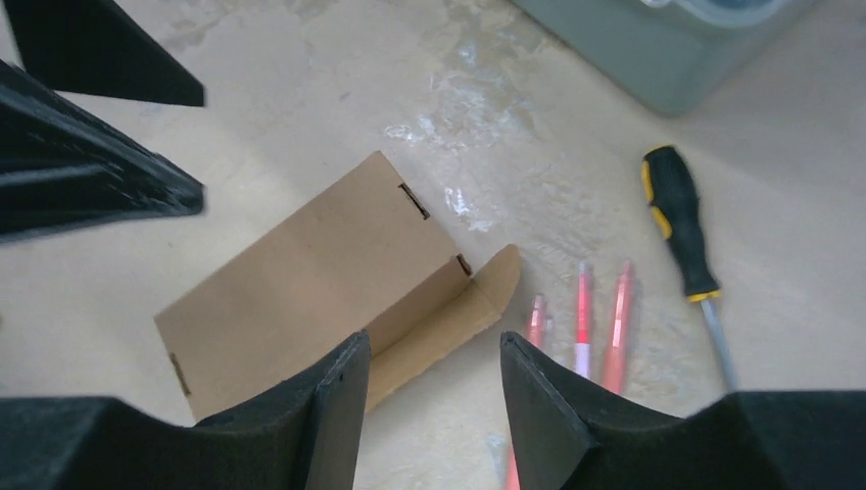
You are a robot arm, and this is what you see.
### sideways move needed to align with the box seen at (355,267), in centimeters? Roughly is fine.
Left by 5 cm.

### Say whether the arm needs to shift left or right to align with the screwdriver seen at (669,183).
Right.

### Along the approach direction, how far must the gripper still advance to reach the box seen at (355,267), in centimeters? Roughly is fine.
About 9 cm.

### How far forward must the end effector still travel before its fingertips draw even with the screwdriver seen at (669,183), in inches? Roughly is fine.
About 5 in.

